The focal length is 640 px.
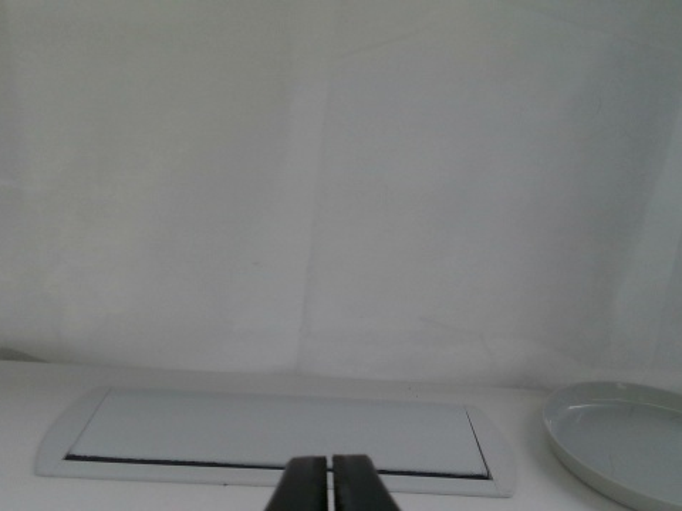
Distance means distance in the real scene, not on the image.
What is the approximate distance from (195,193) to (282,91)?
110mm

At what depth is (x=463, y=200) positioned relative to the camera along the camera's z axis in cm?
52.8

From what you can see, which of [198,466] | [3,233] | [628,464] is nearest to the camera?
[198,466]

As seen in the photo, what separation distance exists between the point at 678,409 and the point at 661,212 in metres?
0.175

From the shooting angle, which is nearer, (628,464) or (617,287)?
(628,464)

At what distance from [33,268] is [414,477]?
362mm

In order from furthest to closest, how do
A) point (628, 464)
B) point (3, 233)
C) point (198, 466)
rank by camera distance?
point (3, 233) > point (628, 464) > point (198, 466)

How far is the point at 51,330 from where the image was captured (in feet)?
1.892

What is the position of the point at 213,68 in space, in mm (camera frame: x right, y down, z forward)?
(-96, -142, 492)

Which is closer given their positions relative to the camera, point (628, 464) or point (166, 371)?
point (628, 464)

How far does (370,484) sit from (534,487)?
39.9 centimetres

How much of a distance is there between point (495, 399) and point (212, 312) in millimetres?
260

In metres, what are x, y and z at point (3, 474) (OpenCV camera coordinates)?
(-0.215, 0.140, 0.418)

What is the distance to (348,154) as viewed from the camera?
51.3cm

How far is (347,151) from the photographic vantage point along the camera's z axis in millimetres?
512

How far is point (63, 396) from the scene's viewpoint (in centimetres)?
52.0

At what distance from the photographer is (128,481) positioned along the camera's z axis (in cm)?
41.7

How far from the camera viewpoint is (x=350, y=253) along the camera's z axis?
0.543 metres

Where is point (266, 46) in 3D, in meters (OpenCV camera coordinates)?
(-0.056, -0.157, 0.484)

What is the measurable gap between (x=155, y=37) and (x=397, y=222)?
0.233 metres

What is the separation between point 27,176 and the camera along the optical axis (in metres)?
0.529

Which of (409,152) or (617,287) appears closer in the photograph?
(409,152)

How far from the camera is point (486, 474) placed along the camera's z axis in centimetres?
45.2
